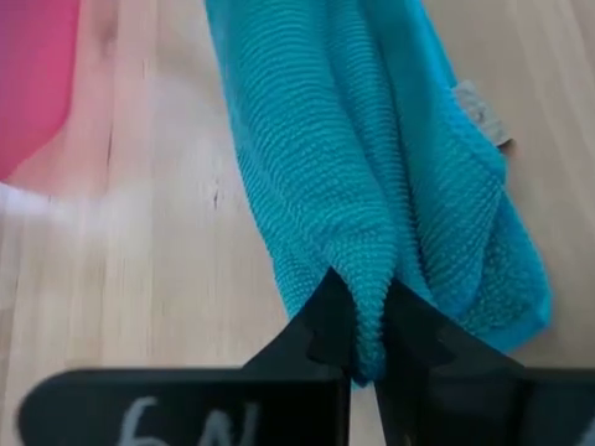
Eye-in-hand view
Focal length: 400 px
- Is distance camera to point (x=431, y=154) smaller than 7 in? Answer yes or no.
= Yes.
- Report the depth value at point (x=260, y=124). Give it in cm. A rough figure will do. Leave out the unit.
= 11
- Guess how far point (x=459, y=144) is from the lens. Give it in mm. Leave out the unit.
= 99
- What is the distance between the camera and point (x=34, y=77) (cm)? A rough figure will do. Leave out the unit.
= 30
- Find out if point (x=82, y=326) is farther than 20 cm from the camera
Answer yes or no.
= Yes.
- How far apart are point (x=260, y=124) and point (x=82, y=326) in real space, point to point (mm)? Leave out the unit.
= 194
